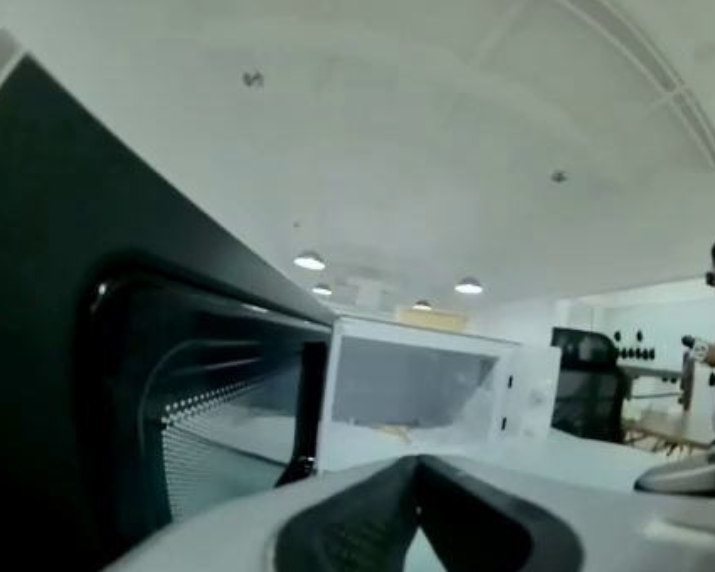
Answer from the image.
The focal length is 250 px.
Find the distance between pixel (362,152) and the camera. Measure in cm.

Roughly 325.7 centimetres.

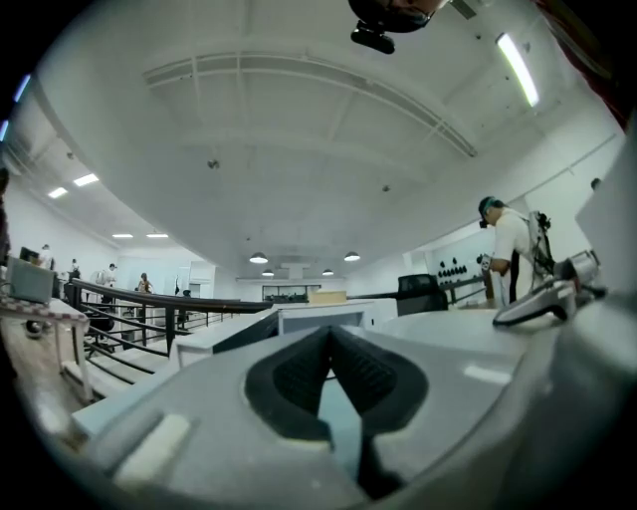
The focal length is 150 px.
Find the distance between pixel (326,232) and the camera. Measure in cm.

Roughly 493.3 centimetres.

